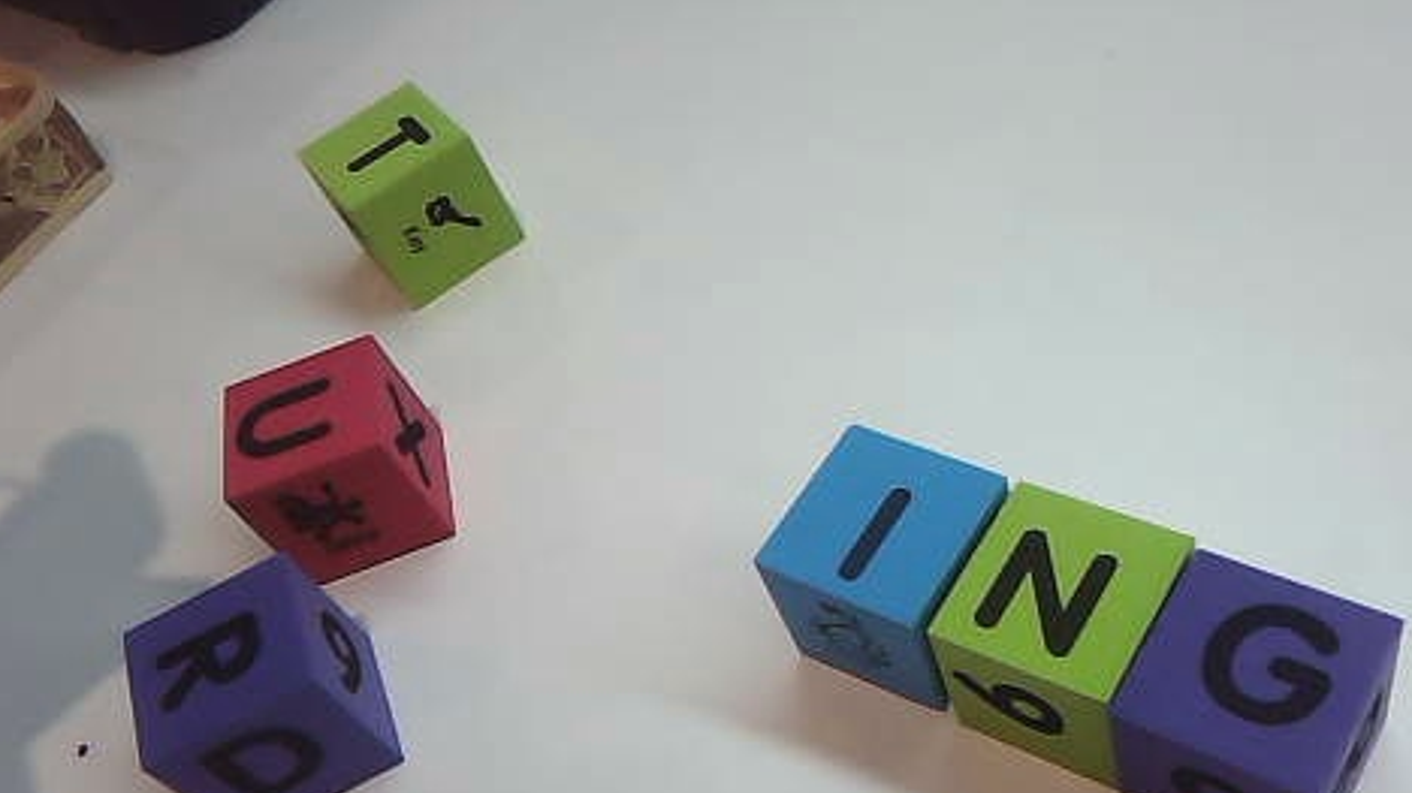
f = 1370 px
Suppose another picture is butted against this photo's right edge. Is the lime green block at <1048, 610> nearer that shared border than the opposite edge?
yes
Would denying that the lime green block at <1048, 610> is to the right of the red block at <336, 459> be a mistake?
yes
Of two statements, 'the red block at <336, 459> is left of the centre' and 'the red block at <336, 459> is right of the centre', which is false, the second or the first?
the second
